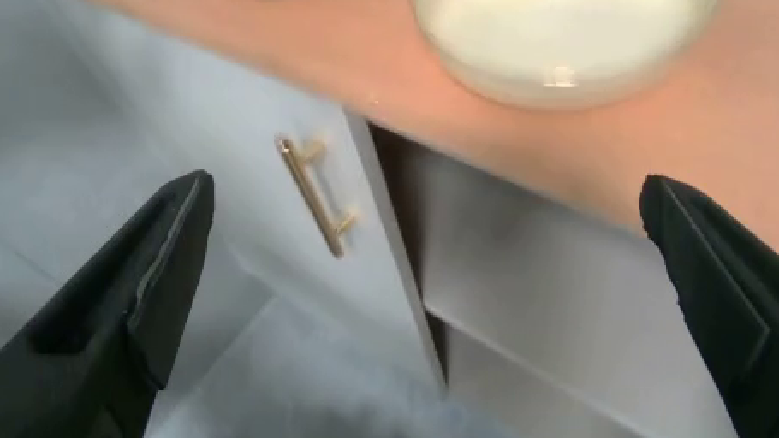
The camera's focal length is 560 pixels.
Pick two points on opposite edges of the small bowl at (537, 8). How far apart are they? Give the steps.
Physical size ≈ 13.4 cm
Opposite edges: (415, 8), (713, 8)
Size in pixels = 713 − 415 = 298 px
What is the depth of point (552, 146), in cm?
23.4
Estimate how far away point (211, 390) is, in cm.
100.5
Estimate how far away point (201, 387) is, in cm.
101.4
